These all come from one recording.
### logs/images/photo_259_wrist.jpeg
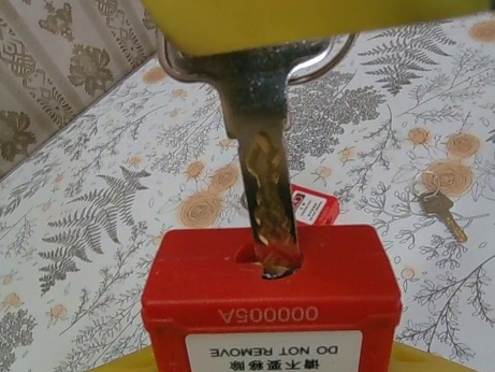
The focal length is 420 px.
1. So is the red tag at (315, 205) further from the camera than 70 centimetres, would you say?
No
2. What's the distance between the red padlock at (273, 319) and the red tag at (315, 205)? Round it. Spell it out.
Twenty-eight centimetres
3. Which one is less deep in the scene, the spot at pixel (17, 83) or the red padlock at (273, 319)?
The red padlock at (273, 319)
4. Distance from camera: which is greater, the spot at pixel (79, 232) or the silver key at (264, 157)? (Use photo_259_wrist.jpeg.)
The spot at pixel (79, 232)
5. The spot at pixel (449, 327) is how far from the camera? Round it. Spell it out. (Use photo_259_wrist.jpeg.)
Twenty-seven centimetres
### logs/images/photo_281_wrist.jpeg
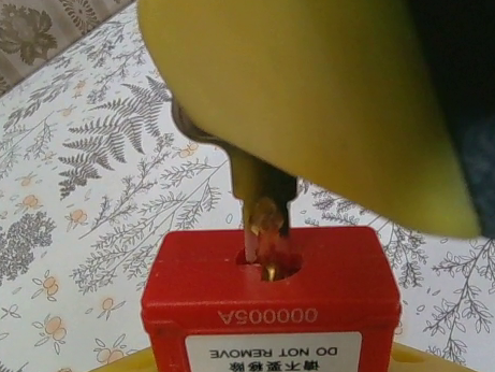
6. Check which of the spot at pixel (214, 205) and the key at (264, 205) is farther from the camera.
The spot at pixel (214, 205)
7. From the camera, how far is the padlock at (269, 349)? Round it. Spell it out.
Six centimetres
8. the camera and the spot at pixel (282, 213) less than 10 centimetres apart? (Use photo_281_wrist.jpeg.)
Yes
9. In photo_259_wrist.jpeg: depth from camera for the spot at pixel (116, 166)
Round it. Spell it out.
Forty-eight centimetres
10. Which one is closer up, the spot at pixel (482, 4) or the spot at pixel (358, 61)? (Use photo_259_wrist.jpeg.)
The spot at pixel (482, 4)
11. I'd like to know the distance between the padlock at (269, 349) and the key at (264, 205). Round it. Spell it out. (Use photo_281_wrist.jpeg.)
Two centimetres
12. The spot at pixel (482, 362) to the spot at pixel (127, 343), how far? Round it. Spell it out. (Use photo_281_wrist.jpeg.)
Twenty-two centimetres
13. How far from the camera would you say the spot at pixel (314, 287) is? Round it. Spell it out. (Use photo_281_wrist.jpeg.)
Six centimetres
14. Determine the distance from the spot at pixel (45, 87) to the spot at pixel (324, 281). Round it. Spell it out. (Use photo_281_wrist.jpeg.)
Fifty centimetres
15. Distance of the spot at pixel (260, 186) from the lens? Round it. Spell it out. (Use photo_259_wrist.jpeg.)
Six centimetres
